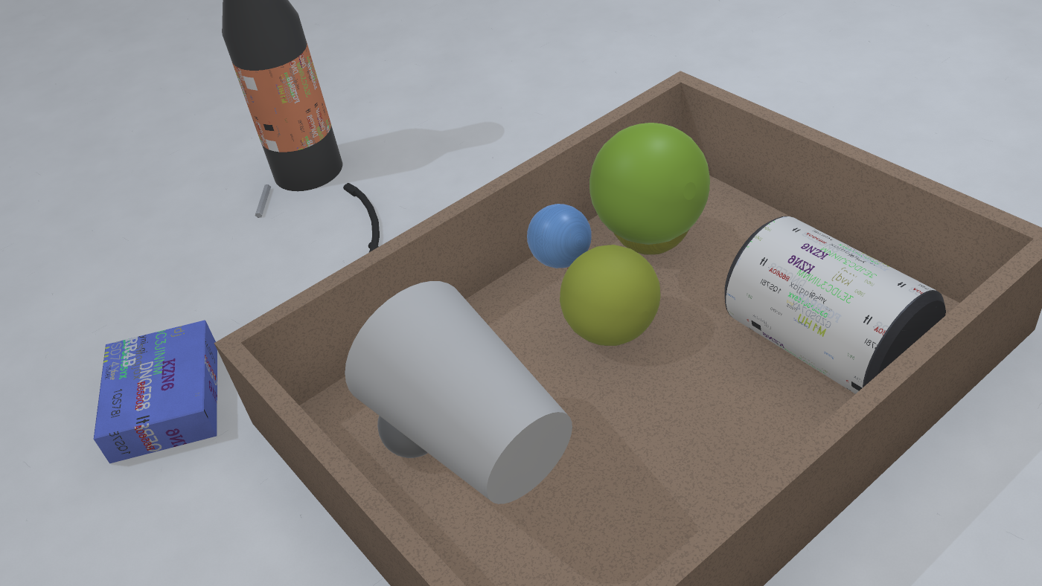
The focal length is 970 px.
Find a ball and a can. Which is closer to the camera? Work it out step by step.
Ball: at (558, 235), depth ≈ 62.4 cm
Can: at (828, 301), depth ≈ 55.2 cm
Compare the depths: 55.2 < 62.4
Closer to the camera: can
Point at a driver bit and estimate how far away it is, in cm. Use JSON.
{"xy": [263, 201], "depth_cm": 80.5}
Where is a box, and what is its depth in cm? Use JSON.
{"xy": [157, 392], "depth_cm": 62.4}
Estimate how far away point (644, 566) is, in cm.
51.6
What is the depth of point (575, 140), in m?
0.69
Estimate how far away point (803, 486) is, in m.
0.47
